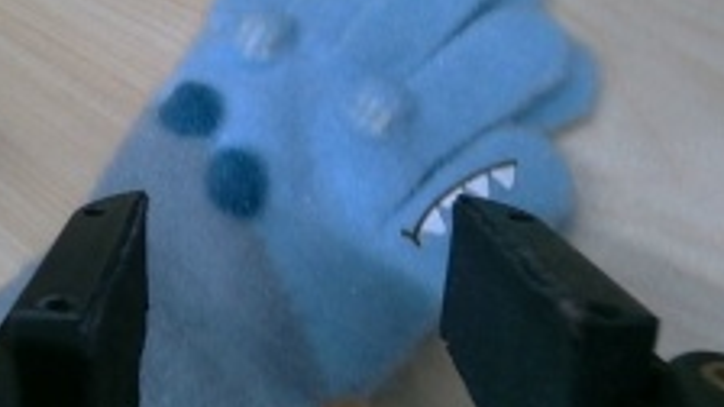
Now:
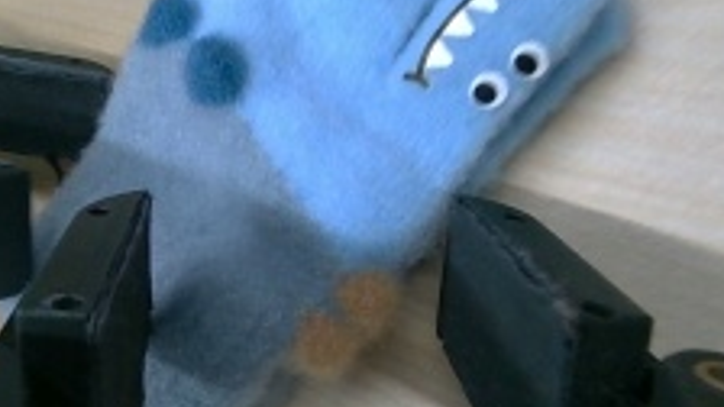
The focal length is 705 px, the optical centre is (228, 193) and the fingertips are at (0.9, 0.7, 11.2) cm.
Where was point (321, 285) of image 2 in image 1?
[309, 406]
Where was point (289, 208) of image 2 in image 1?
[291, 330]
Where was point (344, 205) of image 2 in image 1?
[339, 338]
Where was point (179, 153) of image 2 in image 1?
[185, 241]
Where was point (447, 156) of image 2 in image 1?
[425, 309]
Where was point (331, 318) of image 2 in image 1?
out of view
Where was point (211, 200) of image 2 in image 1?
[214, 298]
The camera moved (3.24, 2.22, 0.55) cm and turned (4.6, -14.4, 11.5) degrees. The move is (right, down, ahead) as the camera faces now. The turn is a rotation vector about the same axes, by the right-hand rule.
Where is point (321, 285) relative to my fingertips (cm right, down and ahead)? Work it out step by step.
Same point in image 1: (309, 406)
Lens distortion: small
Corrected for the turn = (309, 406) rotated by (-4.6, 14.4, -11.5) degrees = (555, 446)
Shift in x = 555 − 321 = 234 px
Pixels from centre = 555 − 228 = 327 px
Depth = (focal length × move right − pixels from centre × move ahead) ÷ shift = (705 × 3.24 − 327 × 0.55) ÷ 234 = (2284.2 − 179.85) ÷ 234 = 2104.35 ÷ 234 = 9.0 cm
Right of the camera = (x − centre x) × depth ÷ focal length = (321 − 228) × 9.0 ÷ 705 = 1.2 cm
Down from the camera = (y − centre y) × depth ÷ focal length = (285 − 193) × 9.0 ÷ 705 = 1.2 cm
From the fingertips = (right, down, depth) − fingertips = (1.2, 1.2, 9.0) − (0.9, 0.7, 11.2) = (0.3, 0.5, -2.2) cm
If I closed now, would that point be between the fingertips? yes
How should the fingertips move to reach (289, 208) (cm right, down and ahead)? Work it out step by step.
Same point in image 1: (291, 330)
Lens distortion: small
Corrected for the turn = (291, 330) rotated by (-4.6, 14.4, -11.5) degrees = (515, 365)
Shift in x = 515 − 289 = 226 px
Pixels from centre = 515 − 228 = 287 px
Depth = (focal length × move right − pixels from centre × move ahead) ÷ shift = (705 × 3.24 − 287 × 0.55) ÷ 226 = (2284.2 − 157.85) ÷ 226 = 2126.35 ÷ 226 = 9.4 cm
Right of the camera = (x − centre x) × depth ÷ focal length = (289 − 228) × 9.4 ÷ 705 = 0.8 cm
Down from the camera = (y − centre y) × depth ÷ focal length = (208 − 193) × 9.4 ÷ 705 = 0.2 cm
From the fingertips = (right, down, depth) − fingertips = (0.8, 0.2, 9.4) − (0.9, 0.7, 11.2) = (-0.1, -0.5, -1.8) cm
If I closed now, would that point be between the fingertips? maybe
